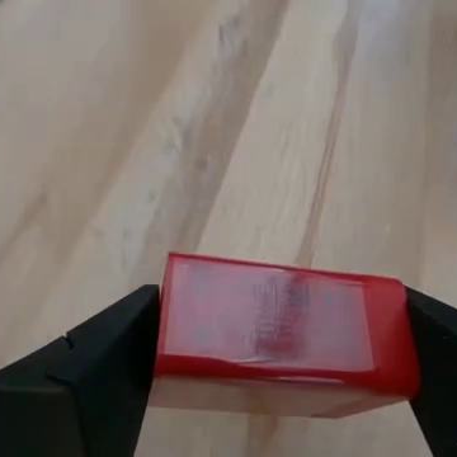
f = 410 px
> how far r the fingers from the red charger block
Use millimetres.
23 mm
